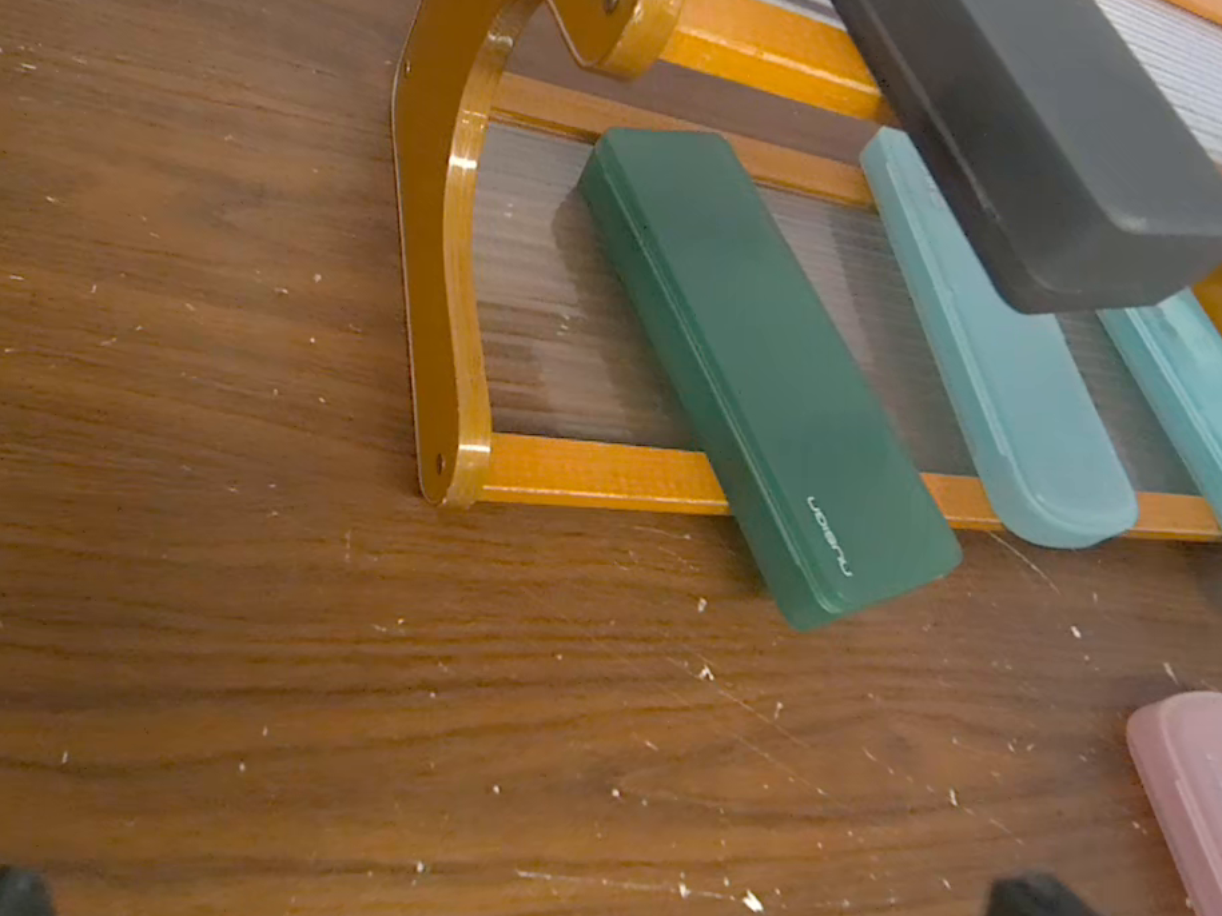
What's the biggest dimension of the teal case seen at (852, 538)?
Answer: 7.6 inches
